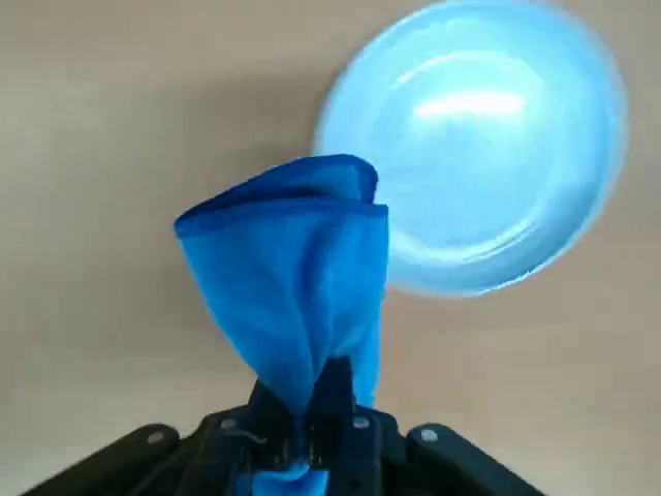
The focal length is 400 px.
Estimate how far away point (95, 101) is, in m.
0.286
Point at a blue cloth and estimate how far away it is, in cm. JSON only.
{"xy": [285, 250], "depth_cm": 13.5}
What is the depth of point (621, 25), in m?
0.251
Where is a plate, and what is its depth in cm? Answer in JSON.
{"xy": [482, 107], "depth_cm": 26.7}
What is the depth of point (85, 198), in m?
0.315
